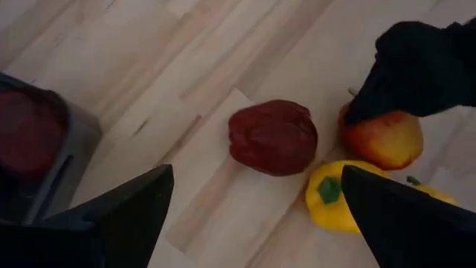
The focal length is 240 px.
* **gripper nearer the maroon pepper at column 274, row 138 vs the dark tub at column 44, row 167:** maroon pepper
